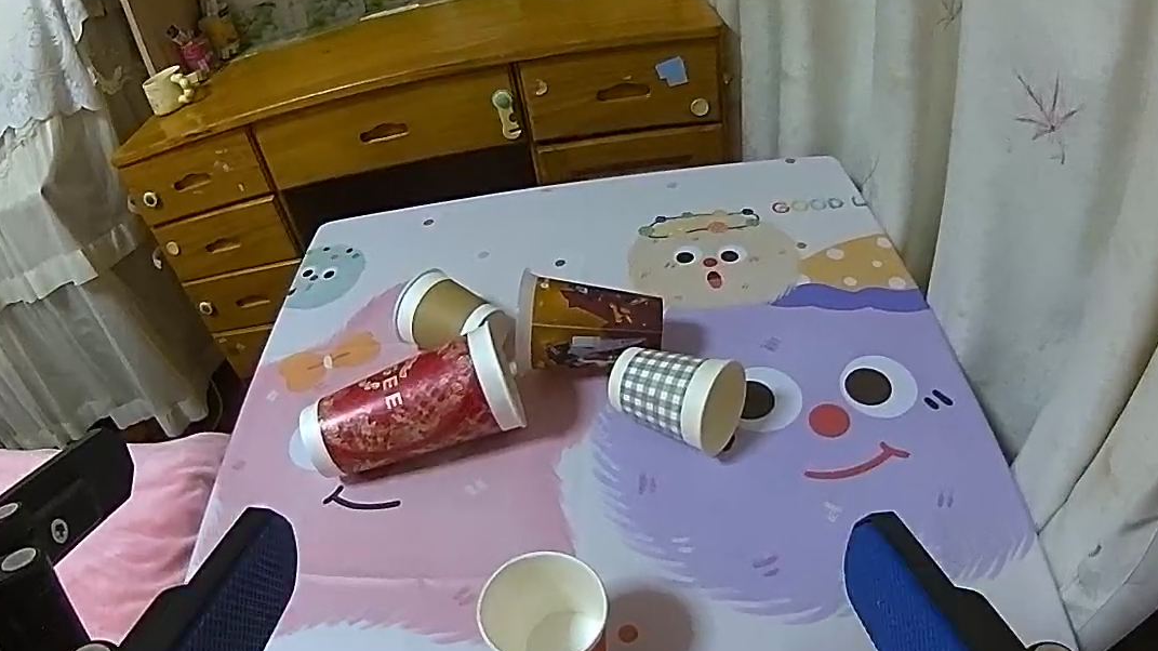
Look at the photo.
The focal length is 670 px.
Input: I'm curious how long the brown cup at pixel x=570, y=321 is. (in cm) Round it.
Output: 15 cm
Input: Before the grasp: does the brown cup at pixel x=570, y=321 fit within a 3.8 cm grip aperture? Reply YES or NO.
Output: NO
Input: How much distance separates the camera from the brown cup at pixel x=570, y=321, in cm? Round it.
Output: 68 cm
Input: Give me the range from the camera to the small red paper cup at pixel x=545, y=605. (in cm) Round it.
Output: 53 cm
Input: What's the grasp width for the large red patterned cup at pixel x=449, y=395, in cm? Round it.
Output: 9 cm
